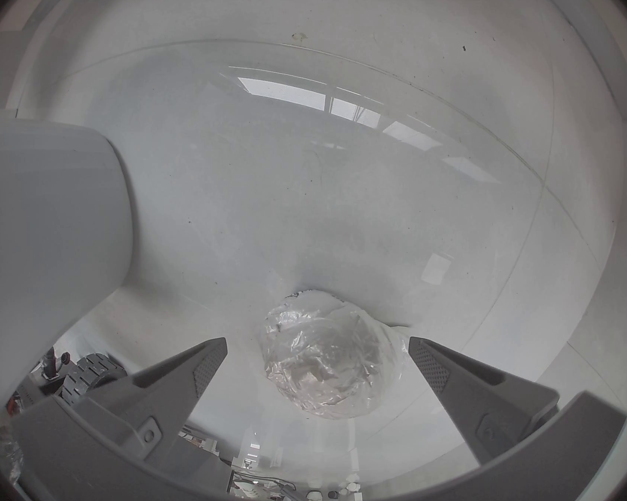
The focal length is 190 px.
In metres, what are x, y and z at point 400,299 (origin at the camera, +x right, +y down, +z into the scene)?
(0.076, 0.043, 0.157)

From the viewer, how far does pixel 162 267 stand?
152 millimetres

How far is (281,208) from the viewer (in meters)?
0.13

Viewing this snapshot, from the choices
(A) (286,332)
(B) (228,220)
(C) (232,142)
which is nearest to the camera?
(A) (286,332)

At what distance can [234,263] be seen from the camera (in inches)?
5.87

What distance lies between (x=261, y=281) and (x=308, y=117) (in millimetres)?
127

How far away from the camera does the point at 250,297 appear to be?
0.519ft

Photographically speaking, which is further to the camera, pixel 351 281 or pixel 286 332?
pixel 351 281

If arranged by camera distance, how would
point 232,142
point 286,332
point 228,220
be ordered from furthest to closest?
point 228,220 > point 232,142 > point 286,332

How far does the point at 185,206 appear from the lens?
134 mm

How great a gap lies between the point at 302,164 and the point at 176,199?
10.5cm

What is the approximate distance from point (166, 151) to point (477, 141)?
246 mm

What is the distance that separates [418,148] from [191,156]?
16.7cm

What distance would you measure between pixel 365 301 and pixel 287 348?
0.09 meters

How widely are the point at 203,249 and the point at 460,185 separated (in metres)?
0.21

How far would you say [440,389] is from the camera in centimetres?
6.2

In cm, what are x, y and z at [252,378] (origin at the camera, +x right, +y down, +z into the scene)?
(-7.1, 15.0, 19.5)

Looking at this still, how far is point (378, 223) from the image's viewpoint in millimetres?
136

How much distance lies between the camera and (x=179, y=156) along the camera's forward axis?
0.12 metres

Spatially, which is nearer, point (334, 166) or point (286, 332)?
point (286, 332)

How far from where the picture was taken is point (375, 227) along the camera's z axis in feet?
0.45

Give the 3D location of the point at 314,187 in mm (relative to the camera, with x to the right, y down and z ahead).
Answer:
(1, -43, 129)
